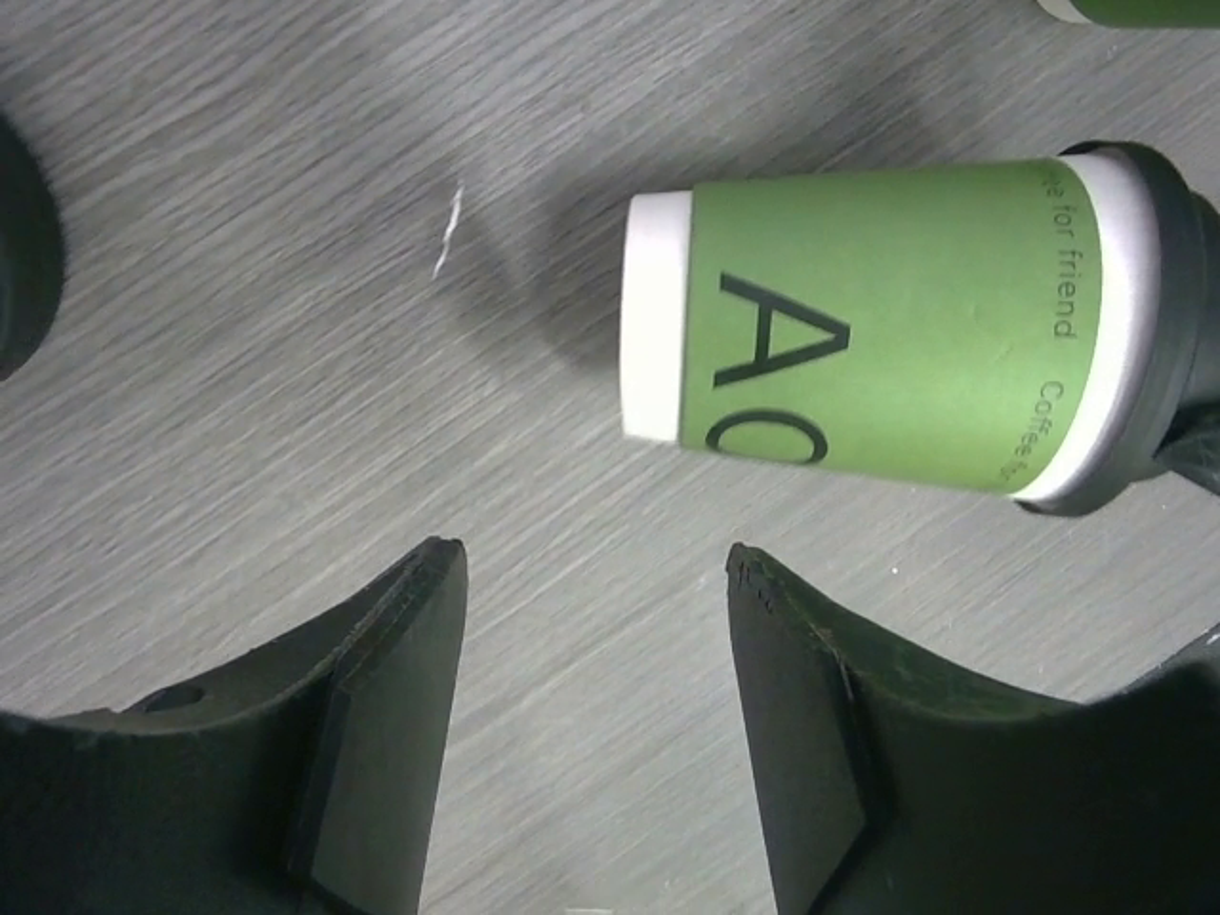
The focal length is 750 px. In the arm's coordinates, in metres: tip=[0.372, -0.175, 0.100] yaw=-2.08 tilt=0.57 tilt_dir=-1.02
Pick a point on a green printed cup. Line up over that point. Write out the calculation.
Green printed cup: pixel (955, 325)
Going straight down, the gripper lands at: (514, 420)
Gap right in the picture ≈ 0.072 m
Gap up in the picture ≈ 0.044 m
Picture right, in the arm's axes = (cos(yaw), sin(yaw)) = (cos(-2.08), sin(-2.08)) = (-0.487, -0.873)
Picture up, in the arm's axes = (-sin(yaw), cos(yaw)) = (0.873, -0.487)
Move = gap right × picture right + gap up × picture up = 0.072 × (-0.487, -0.873) + 0.044 × (0.873, -0.487) = (0.003, -0.084) m
New position = tip + move = (0.372, -0.175) + (0.003, -0.084) = (0.375, -0.259) m
Distance to move = √(0.003² + (-0.084)²) = 0.084 m
Lined up to begin with (within 0.02 m)? 0.084 ≥ 0.02, so no
